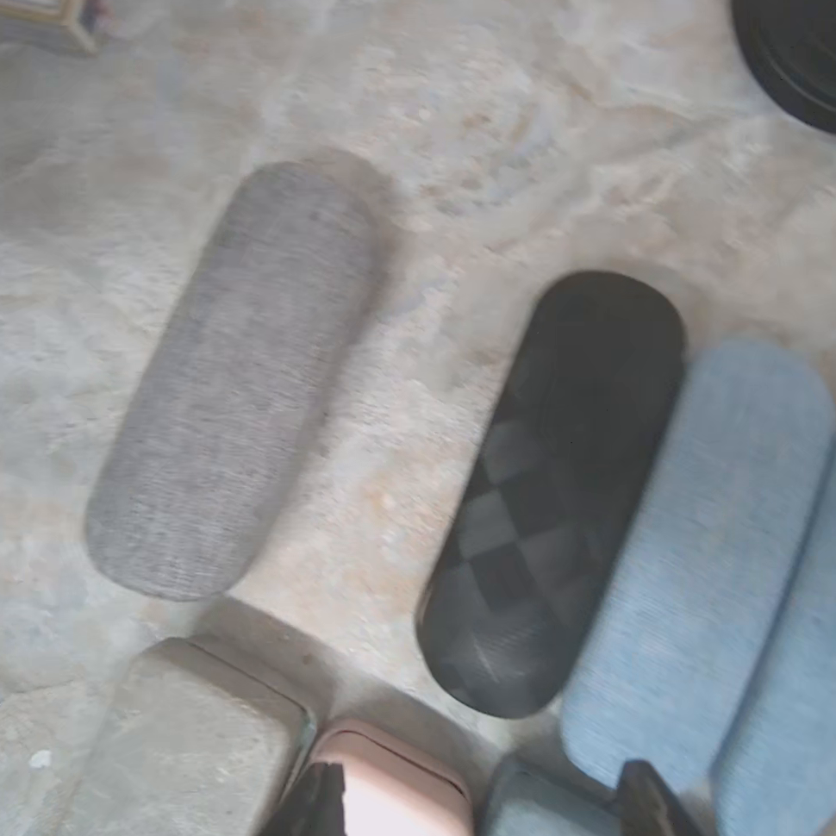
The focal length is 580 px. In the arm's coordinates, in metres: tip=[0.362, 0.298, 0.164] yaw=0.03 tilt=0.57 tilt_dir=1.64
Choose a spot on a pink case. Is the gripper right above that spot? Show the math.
Pink case: pixel (406, 796)
Where the gripper would land: (489, 638)
Gap right in the picture ≈ -0.029 m
Gap up in the picture ≈ -0.051 m
Picture right, in the arm's axes = (cos(yaw), sin(yaw)) = (cos(0.03), sin(0.03)) = (1.000, 0.030)
Picture up, in the arm's axes = (-sin(yaw), cos(yaw)) = (-0.030, 1.000)
Move = gap right × picture right + gap up × picture up = -0.029 × (1.000, 0.030) + (-0.051) × (-0.030, 1.000) = (-0.027, -0.052) m
Goal = tip + move = (0.362, 0.298) + (-0.027, -0.052) = (0.335, 0.246) m
Distance to move = √((-0.027)² + (-0.052)²) = 0.059 m
Lined up (within 0.02 m)? 0.059 ≥ 0.02, so no
